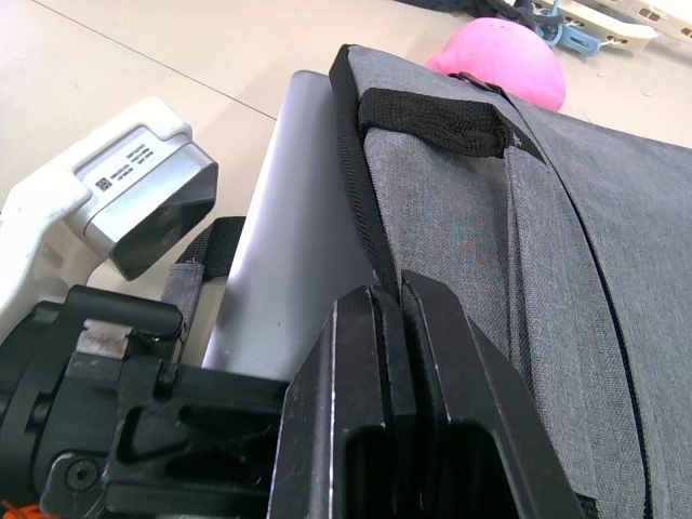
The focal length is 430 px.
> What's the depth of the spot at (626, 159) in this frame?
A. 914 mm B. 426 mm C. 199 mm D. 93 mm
C.
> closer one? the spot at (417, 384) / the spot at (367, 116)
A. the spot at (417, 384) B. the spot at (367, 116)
A.
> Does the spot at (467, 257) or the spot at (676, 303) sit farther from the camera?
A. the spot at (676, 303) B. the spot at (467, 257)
A.
